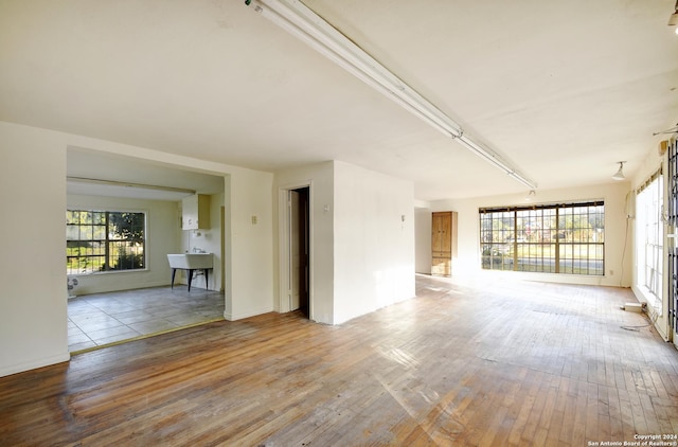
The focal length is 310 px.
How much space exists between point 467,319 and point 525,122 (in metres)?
3.05

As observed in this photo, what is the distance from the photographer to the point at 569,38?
1.76 m

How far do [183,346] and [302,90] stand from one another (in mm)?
3273

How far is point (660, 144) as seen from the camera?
146 inches

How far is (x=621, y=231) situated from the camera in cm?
731

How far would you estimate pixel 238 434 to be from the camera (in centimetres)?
206

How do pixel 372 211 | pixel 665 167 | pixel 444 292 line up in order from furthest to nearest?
pixel 444 292
pixel 372 211
pixel 665 167

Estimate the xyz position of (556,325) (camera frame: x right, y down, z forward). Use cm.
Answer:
(315, 148, 443)

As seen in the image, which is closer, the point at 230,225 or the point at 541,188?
the point at 230,225

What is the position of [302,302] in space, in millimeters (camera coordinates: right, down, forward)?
(-691, 1492, 5781)

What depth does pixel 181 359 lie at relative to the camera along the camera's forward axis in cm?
332

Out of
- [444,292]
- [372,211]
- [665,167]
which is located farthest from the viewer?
[444,292]

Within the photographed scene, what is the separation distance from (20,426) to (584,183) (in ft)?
32.6

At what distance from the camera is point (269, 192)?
5.45 m

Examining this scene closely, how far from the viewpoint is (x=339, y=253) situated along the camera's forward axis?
4629 millimetres

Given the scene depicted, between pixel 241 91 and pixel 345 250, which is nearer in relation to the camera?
pixel 241 91

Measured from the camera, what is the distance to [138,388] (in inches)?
106

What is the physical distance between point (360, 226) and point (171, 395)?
3364 millimetres

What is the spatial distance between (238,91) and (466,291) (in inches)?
257

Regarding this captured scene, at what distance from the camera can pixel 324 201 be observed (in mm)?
4648

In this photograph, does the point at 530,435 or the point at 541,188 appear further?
the point at 541,188

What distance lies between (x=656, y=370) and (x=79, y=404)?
518 cm

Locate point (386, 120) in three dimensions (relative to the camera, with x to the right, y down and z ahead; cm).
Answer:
(46, -102, 301)
